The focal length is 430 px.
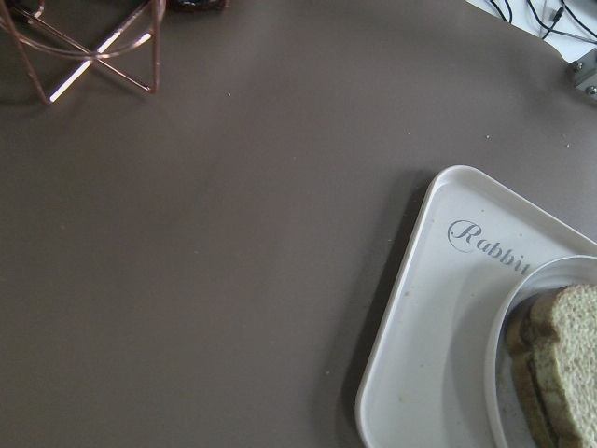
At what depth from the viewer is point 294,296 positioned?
27.3 centimetres

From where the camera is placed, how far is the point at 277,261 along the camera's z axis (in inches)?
10.86

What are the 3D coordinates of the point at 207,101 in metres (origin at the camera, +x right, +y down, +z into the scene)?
(-0.062, -0.085, 0.293)

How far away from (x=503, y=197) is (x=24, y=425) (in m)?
0.342

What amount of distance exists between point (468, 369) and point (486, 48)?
0.281m

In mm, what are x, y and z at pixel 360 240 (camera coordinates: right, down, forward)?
(42, 9, 298)

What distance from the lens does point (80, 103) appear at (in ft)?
0.875

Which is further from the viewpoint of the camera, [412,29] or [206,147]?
[412,29]

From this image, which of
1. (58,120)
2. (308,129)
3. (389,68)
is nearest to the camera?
(58,120)

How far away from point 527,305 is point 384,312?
0.106m

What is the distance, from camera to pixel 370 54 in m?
0.348

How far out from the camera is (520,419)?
0.960 ft

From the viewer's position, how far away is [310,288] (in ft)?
0.909

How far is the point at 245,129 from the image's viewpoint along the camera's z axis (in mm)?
296

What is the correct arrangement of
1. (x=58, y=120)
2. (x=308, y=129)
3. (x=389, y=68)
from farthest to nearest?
(x=389, y=68) → (x=308, y=129) → (x=58, y=120)

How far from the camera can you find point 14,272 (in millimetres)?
231

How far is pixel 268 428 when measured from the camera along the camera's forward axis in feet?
0.807

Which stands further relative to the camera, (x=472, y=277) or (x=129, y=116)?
(x=472, y=277)

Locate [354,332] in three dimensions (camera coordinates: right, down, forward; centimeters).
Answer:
(3.5, 6.8, 27.7)

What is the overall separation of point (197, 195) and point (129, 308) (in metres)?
0.078

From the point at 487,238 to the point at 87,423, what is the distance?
0.288 metres

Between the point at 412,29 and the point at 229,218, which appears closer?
the point at 229,218

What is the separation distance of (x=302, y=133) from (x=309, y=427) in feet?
0.628
